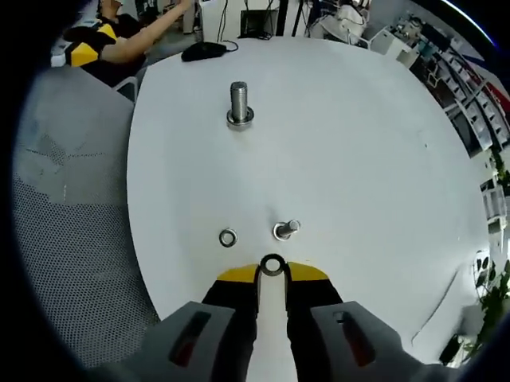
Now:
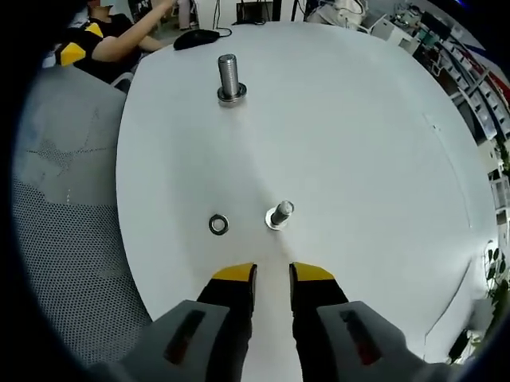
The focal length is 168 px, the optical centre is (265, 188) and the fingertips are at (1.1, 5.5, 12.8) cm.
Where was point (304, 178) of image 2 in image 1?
[307, 196]
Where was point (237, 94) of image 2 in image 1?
[245, 118]
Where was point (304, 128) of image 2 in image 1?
[307, 151]
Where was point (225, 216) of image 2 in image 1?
[234, 230]
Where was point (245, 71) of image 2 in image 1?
[251, 92]
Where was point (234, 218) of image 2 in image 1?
[242, 232]
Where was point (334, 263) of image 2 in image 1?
[332, 269]
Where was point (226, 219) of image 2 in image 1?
[234, 233]
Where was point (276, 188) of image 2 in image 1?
[282, 204]
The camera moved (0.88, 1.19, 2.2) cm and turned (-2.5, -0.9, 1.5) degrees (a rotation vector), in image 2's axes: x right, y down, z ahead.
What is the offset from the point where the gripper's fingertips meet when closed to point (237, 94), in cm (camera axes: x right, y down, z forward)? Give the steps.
In image 1: (245, 118)
Lens distortion: too large to triangulate
Depth: about 17.8 cm
Right of the camera: about -3.4 cm
Down from the camera: about -11.4 cm
Offset = (right, down, depth) - fingertips = (-3.4, -11.4, 17.8) - (1.1, 5.5, 12.8) = (-4.5, -16.9, 5.0) cm
Between the fingers? no
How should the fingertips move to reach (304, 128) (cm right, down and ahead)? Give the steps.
In image 1: (307, 151)
Lens distortion: too large to triangulate
Depth: about 18.5 cm
Right of the camera: about 4.6 cm
Down from the camera: about -7.0 cm
Offset = (right, down, depth) - fingertips = (4.6, -7.0, 18.5) - (1.1, 5.5, 12.8) = (3.5, -12.5, 5.7) cm
Between the fingers? no
